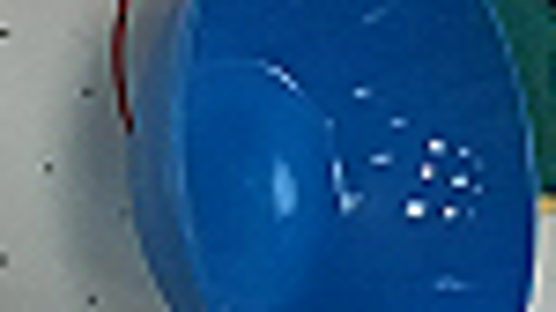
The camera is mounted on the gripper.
<question>Along the viewing direction, how far away is the spot at pixel x=441, y=234? Round it. Reply in plain English.</question>
<answer>Somewhere near 25 centimeters.</answer>
<question>Is the spot at pixel x=114, y=196 located more distant from the camera compared to the spot at pixel x=315, y=63?</question>
<answer>No.</answer>
<question>Work out how far the spot at pixel x=433, y=122 is from the camera's viewpoint. Round it. Reply in plain English.</question>
<answer>It's about 26 centimeters away.</answer>
<question>Judging from the image, how far is the spot at pixel x=433, y=122 from the spot at pixel x=478, y=48? Round it. Reply in plain English.</question>
<answer>Approximately 3 centimeters.</answer>
<question>How far off is the spot at pixel x=411, y=189 from whoever took this picture? Round it. Reply in plain English.</question>
<answer>About 26 centimeters from the camera.</answer>
<question>From this vantage point, how far off is the spot at pixel x=255, y=256? Round it. Reply in plain English.</question>
<answer>24 centimeters, roughly.</answer>
<question>Let me know the depth of the spot at pixel x=478, y=48. Round it. Reply in plain English.</question>
<answer>That's 25 centimeters.</answer>
<question>Tell me the distance between the spot at pixel x=255, y=256 and the spot at pixel x=315, y=63. Round it. Reply in plain English.</question>
<answer>It's about 8 centimeters.</answer>
